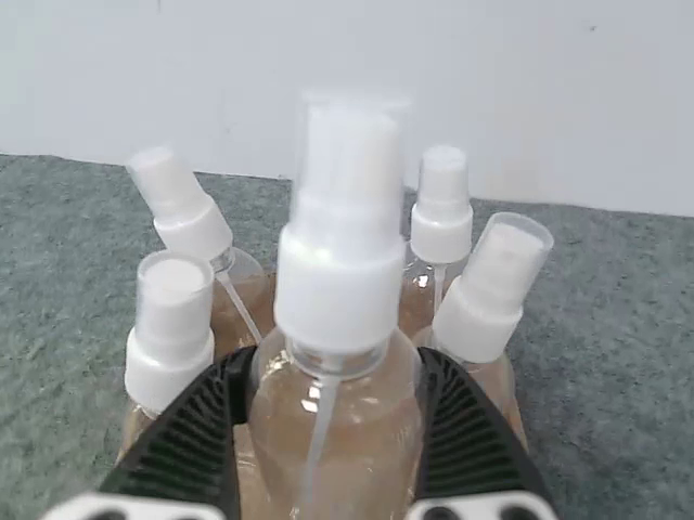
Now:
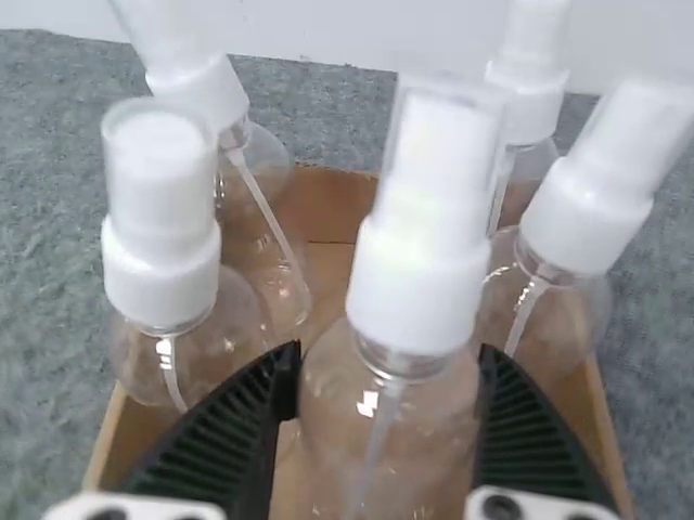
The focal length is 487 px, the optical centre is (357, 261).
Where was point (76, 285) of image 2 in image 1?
[74, 384]
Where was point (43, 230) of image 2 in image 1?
[46, 334]
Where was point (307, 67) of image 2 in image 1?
[285, 184]
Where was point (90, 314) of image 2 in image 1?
[85, 411]
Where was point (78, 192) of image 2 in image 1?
[79, 299]
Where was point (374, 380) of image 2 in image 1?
moved
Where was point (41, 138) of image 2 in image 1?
[48, 251]
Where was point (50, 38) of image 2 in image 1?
[60, 164]
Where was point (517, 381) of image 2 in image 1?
on the gripper
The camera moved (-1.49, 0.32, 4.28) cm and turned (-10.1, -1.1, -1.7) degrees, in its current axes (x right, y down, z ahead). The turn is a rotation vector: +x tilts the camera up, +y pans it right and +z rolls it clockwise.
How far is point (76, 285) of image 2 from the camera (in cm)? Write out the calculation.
Match in image 1: (74, 384)
Lens distortion: small
With the camera's turn undone = (74, 384) rotated by (10.1, 1.1, 1.7) degrees = (91, 287)
Disparity in x = 91 - 76 = 15 px
Pixels from centre = 91 - 357 = -266 px
Depth = (focal length · move right - pixels from centre · move ahead) / disparity = (487 · (-1.49) - (-266) · 4.28) / 15 = (-725.63 - (-1138.48)) / 15 = 412.85 / 15 = 27.5 cm
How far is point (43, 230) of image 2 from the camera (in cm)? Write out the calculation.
Match in image 1: (46, 334)
Lens distortion: small
With the camera's turn undone = (46, 334) rotated by (10.1, 1.1, 1.7) degrees = (61, 238)
Disparity in x = 61 - 43 = 18 px
Pixels from centre = 61 - 357 = -296 px
Depth = (focal length · move right - pixels from centre · move ahead) / disparity = (487 · (-1.49) - (-296) · 4.28) / 18 = (-725.63 - (-1266.88)) / 18 = 541.25 / 18 = 30.1 cm
